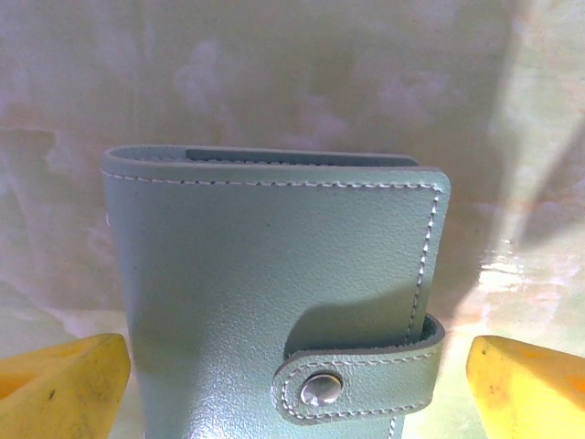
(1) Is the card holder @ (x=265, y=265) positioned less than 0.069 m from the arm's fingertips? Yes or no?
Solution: Yes.
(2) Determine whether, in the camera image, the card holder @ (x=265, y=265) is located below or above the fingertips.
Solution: Above.
